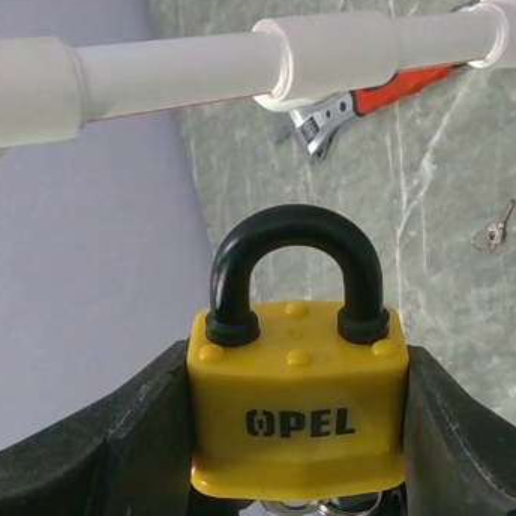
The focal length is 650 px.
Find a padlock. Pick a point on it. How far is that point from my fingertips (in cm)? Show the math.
Where the fingertips would meet: at (301, 356), depth ≈ 14.9 cm
Padlock: at (299, 360), depth ≈ 12.5 cm
Ahead = object depth - fingertip depth = 12.5 - 14.9 = -2.4 cm
Right of the fingertips ≈ 0.0 cm
Down from the fingertips ≈ -0.2 cm
Straight-line distance = √(ahead² + right² + down²) = √((-2.4)² + 0.0² + (-0.2)²) = 2.4 cm
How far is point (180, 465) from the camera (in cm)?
11.9
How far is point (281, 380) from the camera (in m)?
0.12
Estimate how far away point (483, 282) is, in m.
0.45
